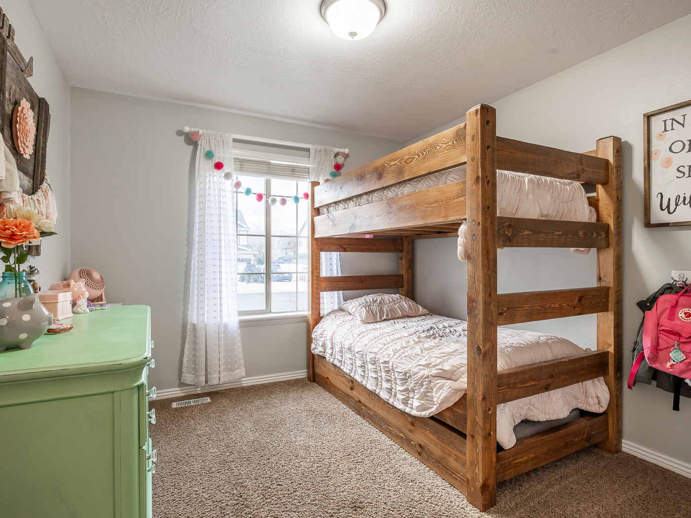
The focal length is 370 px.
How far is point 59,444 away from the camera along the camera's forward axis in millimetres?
870

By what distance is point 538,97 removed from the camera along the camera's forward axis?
2774mm

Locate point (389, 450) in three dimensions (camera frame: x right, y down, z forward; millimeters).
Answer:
(268, 1163, 2266)

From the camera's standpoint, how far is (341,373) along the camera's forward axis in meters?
3.00

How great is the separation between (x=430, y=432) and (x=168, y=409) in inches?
80.2

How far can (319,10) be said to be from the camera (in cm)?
198

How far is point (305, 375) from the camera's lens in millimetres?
3680

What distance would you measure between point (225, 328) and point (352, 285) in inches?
48.8

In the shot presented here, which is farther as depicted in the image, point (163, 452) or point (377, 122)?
point (377, 122)

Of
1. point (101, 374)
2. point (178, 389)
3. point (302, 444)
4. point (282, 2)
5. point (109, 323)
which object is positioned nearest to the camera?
point (101, 374)

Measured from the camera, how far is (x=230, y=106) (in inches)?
128

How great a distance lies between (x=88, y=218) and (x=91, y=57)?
3.76 feet

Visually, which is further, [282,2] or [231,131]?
[231,131]

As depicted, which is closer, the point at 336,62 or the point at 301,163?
the point at 336,62

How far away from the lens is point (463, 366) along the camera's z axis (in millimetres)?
1931

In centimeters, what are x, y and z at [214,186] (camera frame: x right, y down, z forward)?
(-113, -62, 321)

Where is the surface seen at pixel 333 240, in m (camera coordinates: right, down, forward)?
(-0.11, -0.18, 3.55)

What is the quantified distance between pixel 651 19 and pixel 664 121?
556mm

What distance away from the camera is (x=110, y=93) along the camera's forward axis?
2955mm

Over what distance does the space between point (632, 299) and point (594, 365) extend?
47 cm

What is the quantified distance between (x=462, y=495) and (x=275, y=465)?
3.32 ft

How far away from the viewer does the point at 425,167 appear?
6.61 ft

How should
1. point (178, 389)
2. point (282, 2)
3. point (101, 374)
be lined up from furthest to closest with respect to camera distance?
1. point (178, 389)
2. point (282, 2)
3. point (101, 374)
